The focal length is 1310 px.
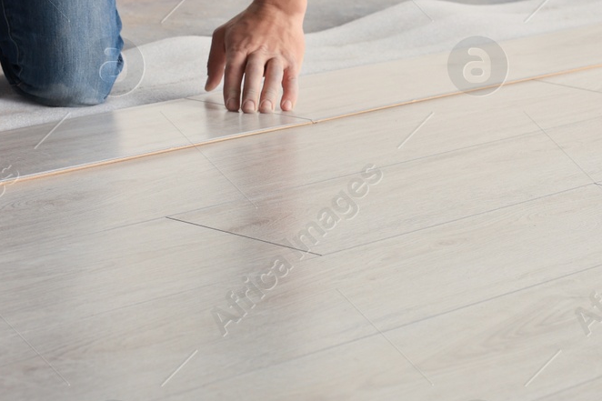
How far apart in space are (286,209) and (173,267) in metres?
0.22

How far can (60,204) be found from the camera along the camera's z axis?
60.7 inches

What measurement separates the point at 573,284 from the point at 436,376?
0.85ft

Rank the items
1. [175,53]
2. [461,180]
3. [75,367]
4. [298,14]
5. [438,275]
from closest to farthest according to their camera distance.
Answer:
[75,367] → [438,275] → [461,180] → [298,14] → [175,53]

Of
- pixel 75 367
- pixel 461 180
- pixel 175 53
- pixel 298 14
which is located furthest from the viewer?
pixel 175 53

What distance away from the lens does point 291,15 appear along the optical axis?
1912 millimetres

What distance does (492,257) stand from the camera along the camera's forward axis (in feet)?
4.49

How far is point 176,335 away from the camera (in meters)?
1.18

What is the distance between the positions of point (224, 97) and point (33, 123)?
0.29 metres

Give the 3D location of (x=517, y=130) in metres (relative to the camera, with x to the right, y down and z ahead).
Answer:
(0.30, -0.10, 1.84)

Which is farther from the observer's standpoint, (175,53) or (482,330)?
(175,53)

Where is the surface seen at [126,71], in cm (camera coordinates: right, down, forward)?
(-29, -22, 221)

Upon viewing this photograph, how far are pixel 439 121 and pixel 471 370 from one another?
839 mm

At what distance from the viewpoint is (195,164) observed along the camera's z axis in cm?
169

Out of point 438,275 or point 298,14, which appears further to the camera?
point 298,14

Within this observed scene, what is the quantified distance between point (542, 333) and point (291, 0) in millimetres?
862

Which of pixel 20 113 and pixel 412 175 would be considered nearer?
pixel 412 175

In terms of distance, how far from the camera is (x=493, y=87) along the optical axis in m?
2.09

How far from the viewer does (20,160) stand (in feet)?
5.59

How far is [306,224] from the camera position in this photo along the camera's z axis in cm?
147

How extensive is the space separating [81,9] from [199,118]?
1.09ft

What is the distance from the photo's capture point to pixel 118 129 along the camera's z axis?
185 cm

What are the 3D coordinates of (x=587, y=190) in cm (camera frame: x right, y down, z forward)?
(35, -1, 158)
